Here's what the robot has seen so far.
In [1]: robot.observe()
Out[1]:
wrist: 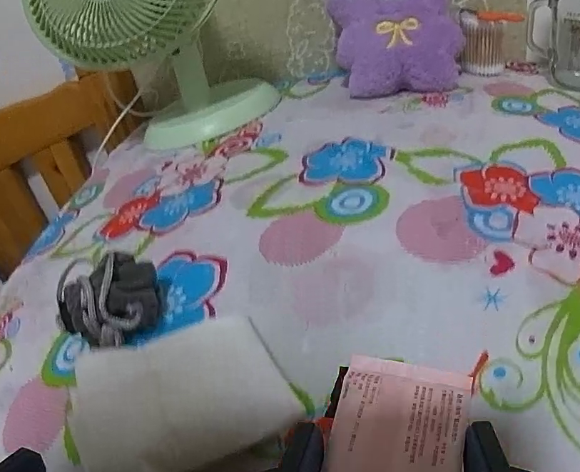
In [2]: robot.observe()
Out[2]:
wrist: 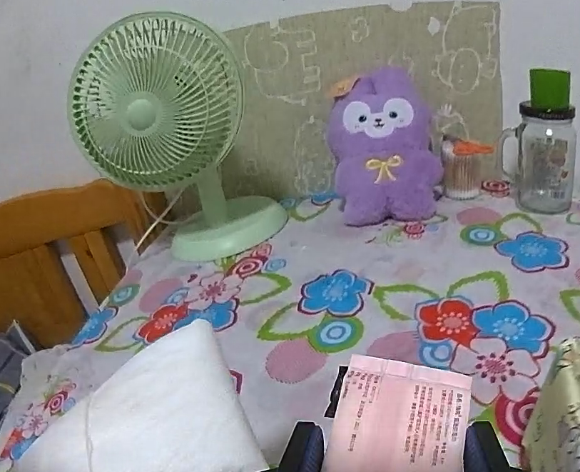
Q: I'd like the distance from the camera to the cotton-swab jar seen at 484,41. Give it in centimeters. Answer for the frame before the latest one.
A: Roughly 45.0 cm.
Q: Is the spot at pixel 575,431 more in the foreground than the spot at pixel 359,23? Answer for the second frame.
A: Yes.
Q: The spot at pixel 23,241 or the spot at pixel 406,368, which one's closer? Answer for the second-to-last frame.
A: Closer: the spot at pixel 406,368
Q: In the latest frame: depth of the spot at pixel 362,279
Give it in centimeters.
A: It's roughly 44.3 cm from the lens.
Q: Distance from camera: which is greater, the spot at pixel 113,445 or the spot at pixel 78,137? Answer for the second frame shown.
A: The spot at pixel 78,137.
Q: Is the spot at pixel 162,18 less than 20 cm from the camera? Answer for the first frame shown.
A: No.
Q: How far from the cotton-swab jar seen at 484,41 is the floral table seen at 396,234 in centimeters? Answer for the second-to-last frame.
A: About 34.5 cm.
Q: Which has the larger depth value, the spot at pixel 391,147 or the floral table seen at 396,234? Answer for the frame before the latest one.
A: The spot at pixel 391,147 is farther.
